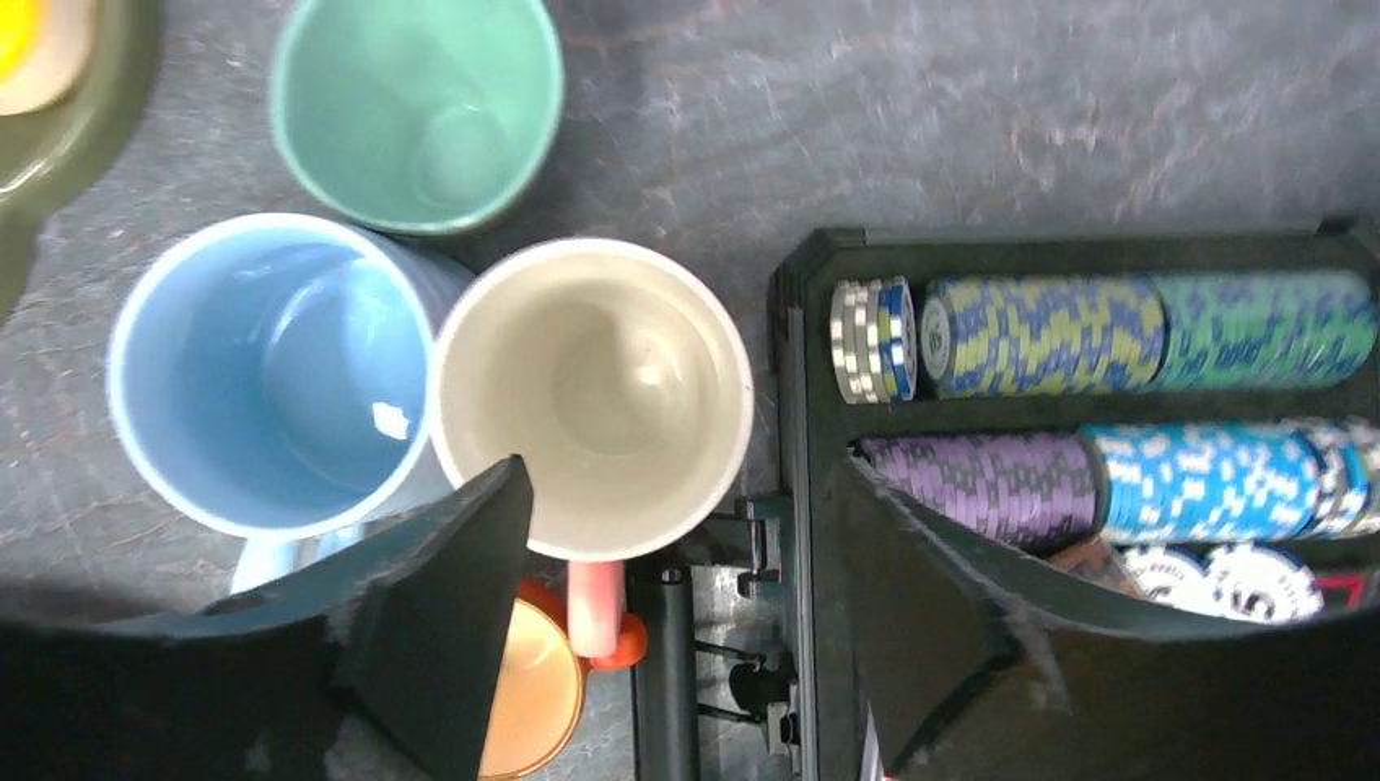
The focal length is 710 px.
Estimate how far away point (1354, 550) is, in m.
0.235
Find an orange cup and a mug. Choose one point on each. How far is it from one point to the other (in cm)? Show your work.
Orange cup: pixel (539, 695), depth ≈ 22.7 cm
Mug: pixel (591, 378), depth ≈ 21.1 cm
Gap in the image plane ≈ 10.4 cm
Depth gap = 22.7 - 21.1 = 1.6 cm
Straight-line distance = sqrt(gap in the image plane^2 + depth gap^2) = sqrt(10.4^2 + 1.6^2) = 10.5 cm
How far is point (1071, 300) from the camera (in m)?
0.219
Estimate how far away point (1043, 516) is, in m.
0.217
